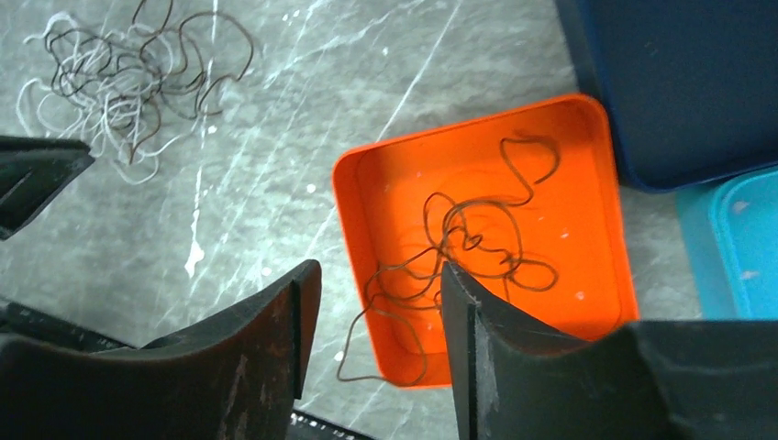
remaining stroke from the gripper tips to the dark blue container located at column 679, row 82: 0.164 m.
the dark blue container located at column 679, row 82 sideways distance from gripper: Right by 0.200 m.
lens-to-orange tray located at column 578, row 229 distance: 0.302 m.
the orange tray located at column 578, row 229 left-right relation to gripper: Right.
